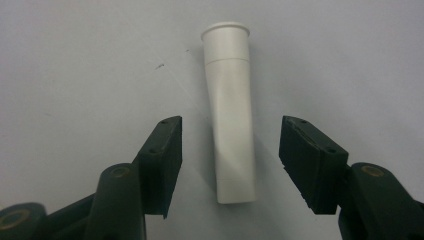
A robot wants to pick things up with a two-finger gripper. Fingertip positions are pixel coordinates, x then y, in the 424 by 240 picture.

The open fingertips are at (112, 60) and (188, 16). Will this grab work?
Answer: No

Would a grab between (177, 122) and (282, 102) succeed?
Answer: Yes

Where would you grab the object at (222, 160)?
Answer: [[191, 118], [267, 115]]

